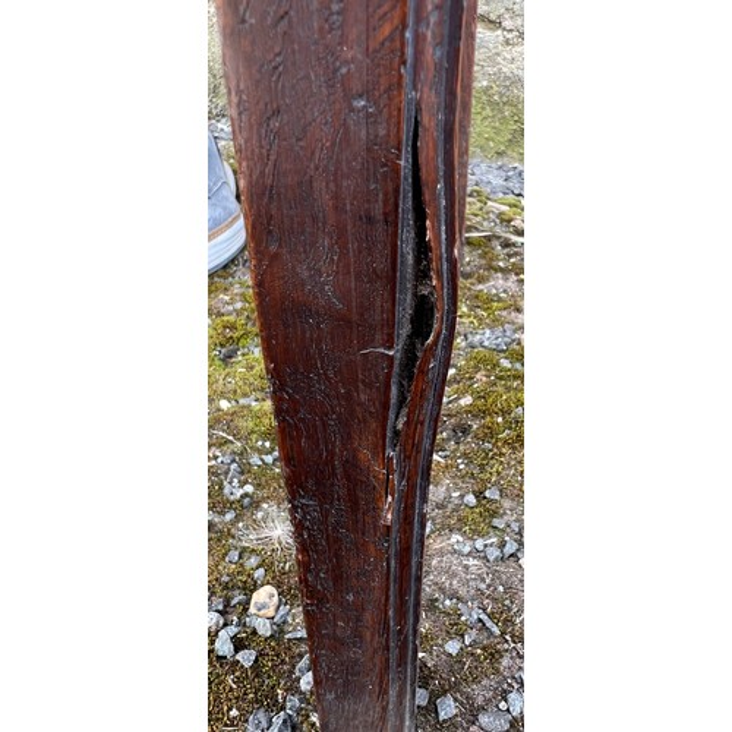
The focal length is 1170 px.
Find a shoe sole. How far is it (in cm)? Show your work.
Pixel: (226, 243)
Opposite edges: (208, 273), (243, 218)
Size in the image = √((243 - 208)² + (273 - 218)²) = 65 px
Real size ≈ 5.2 cm
Distance from the camera = focal length · real size / size in the image = 1170 · 5.2 / 65 = 93.6 cm
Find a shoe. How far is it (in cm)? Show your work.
Pixel: (223, 211)
Opposite edges: (210, 132), (226, 262)
Size in the image = √((226 - 210)² + (262 - 132)²) = 131 px
Real size ≈ 10.5 cm
Distance from the camera = focal length · real size / size in the image = 1170 · 10.5 / 131 = 93.8 cm
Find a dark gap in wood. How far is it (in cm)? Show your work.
Pixel: (412, 290)
Opposite edges: (391, 451), (417, 117)
Size in the image = √((417 - 391)² + (451 - 117)²) = 335 px
Real size ≈ 14.6 cm
Distance from the camera = focal length · real size / size in the image = 1170 · 14.6 / 335 = 51.0 cm
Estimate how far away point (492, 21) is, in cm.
98.4
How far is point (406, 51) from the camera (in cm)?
48.1
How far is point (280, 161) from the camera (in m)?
0.502
